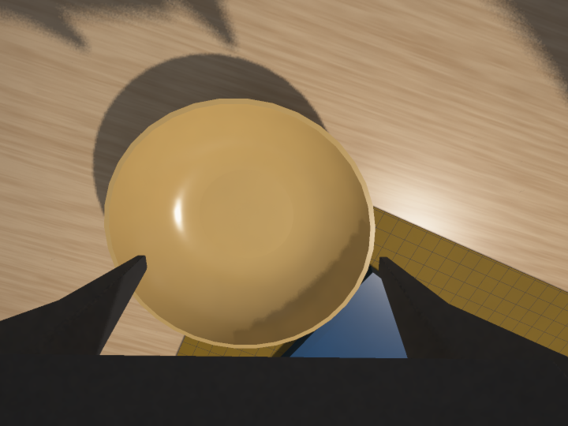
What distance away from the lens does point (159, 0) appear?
24.1 centimetres

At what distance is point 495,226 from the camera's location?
290mm

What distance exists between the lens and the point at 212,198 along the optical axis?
279 mm

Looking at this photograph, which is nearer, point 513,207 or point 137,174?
point 137,174

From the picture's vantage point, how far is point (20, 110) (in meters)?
0.265

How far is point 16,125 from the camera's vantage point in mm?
268

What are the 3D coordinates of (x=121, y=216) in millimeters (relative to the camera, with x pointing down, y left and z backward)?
(2, 106, -252)

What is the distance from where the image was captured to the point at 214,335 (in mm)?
276

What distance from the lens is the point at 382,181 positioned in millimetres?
279

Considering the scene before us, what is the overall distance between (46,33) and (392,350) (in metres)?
0.345

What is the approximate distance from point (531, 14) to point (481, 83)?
0.047m

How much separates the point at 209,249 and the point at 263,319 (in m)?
0.066

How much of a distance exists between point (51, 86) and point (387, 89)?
22.5cm

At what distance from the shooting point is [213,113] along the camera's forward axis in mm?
230

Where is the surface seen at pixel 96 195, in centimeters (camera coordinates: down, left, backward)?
(-1.3, 13.9, -28.5)

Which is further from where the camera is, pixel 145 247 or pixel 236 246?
pixel 236 246

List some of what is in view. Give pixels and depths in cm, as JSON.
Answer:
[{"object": "bowl", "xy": [241, 222], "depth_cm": 28.5}]

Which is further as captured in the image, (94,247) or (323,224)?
(94,247)
